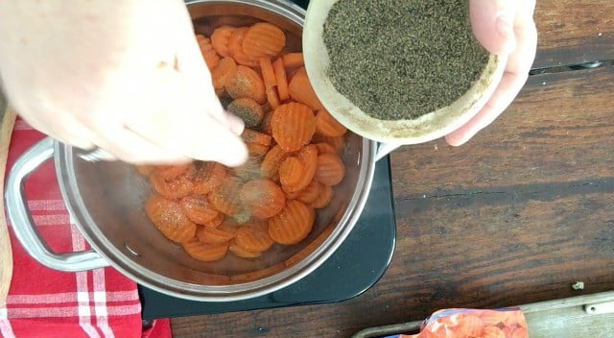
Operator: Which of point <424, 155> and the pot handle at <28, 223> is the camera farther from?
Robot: Point <424, 155>
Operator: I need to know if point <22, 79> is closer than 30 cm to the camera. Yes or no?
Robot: No
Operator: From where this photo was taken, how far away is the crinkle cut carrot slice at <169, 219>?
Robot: Approximately 70.1 cm
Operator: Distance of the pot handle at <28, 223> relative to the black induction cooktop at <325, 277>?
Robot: Approximately 22.0 cm
